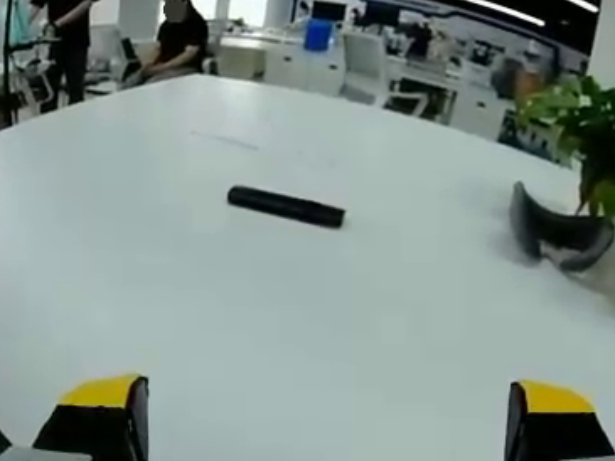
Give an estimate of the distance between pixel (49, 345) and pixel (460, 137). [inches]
~41.5 in

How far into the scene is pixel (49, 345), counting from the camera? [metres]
~0.222 m

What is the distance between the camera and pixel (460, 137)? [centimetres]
~95.5 cm

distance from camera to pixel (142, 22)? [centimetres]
~332.6 cm

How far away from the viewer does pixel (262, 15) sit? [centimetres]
~497.1 cm

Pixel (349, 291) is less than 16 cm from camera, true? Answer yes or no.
no

